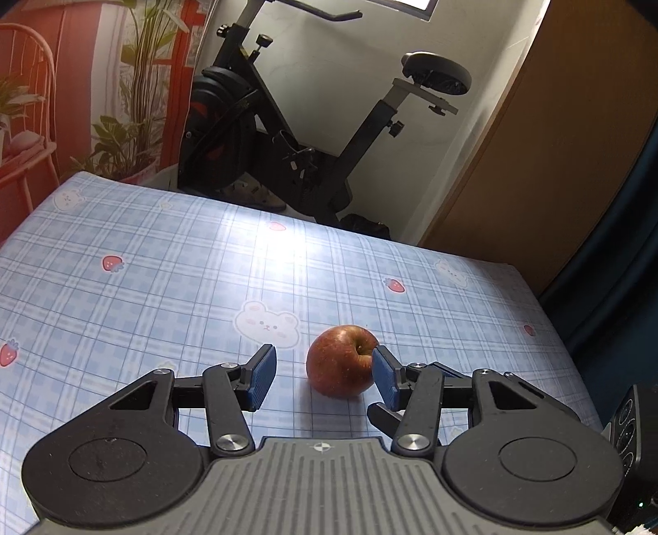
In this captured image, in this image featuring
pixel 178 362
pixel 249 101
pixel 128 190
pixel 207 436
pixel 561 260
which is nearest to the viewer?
pixel 207 436

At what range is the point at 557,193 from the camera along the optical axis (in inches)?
18.30

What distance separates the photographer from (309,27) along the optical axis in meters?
0.904

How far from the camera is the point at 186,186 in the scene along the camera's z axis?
112.6 centimetres

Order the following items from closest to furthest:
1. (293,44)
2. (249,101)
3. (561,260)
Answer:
1. (561,260)
2. (249,101)
3. (293,44)

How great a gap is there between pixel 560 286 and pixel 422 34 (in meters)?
0.953

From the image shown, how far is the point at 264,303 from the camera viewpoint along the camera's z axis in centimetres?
31.7

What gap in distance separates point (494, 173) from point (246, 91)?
0.806 meters

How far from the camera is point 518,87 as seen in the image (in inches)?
15.25

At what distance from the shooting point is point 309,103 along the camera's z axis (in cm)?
110.9

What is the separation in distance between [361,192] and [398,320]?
987 mm

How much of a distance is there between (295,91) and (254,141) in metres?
0.323

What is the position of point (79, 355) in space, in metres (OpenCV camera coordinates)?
(-0.214, 0.067, 0.202)

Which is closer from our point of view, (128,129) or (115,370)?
(115,370)

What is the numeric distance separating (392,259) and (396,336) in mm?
145

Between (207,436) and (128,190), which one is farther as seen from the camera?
(128,190)

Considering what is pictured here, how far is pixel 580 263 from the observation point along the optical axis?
1.622 ft

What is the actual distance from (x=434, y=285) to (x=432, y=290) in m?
0.014

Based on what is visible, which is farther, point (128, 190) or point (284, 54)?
point (284, 54)

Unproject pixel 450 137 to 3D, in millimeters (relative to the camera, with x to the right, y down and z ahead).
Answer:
(483, -532, 991)

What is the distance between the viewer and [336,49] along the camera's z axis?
93.9 centimetres

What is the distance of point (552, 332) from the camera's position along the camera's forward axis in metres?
0.458

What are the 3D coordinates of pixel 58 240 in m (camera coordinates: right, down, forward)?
(-0.322, -0.048, 0.271)
